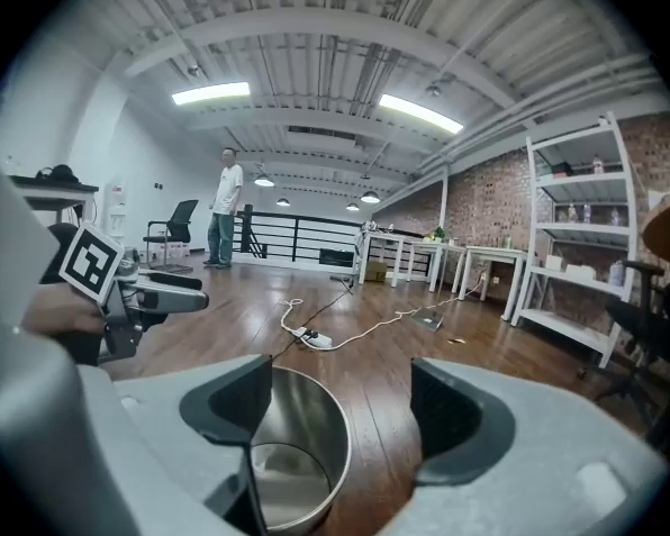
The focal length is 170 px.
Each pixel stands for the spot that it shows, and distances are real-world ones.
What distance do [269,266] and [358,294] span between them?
179.7 cm

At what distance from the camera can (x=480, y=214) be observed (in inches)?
88.91

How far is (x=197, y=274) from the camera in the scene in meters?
1.762

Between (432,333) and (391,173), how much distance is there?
4.869 meters

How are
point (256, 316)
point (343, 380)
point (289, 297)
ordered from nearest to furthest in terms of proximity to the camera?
point (343, 380), point (256, 316), point (289, 297)

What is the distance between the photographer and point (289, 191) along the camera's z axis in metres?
5.822

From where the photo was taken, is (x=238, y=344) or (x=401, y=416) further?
(x=238, y=344)

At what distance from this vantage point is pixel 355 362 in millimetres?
701

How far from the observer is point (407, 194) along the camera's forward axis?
4.801 m

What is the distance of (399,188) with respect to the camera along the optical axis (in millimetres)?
5325

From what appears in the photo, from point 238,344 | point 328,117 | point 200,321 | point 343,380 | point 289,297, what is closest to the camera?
point 343,380

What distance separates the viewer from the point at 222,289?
1.417m

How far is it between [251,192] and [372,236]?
17.110 ft

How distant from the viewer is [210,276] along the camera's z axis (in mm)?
1753

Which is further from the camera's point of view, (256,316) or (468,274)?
(468,274)

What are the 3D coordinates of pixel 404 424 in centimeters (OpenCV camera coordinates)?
(21.3, 48.5, 38.8)

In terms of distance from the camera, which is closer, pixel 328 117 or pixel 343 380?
pixel 343 380

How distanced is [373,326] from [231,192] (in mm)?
2542

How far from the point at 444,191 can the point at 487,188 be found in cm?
100.8

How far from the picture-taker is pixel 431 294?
2159 mm

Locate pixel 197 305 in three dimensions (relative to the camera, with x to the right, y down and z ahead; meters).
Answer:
(-0.181, 0.047, 0.186)

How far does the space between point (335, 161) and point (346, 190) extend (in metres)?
1.647

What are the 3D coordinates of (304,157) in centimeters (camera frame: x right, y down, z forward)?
(-85.5, -301.8, 418.0)
